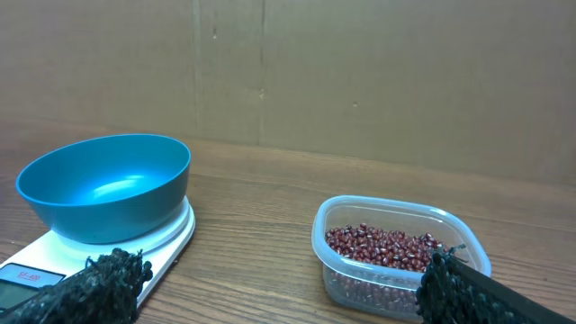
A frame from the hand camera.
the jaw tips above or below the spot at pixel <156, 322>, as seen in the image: above
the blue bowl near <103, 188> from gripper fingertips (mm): 366
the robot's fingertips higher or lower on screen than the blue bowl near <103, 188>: lower
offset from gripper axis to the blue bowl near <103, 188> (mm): left 238; down 118
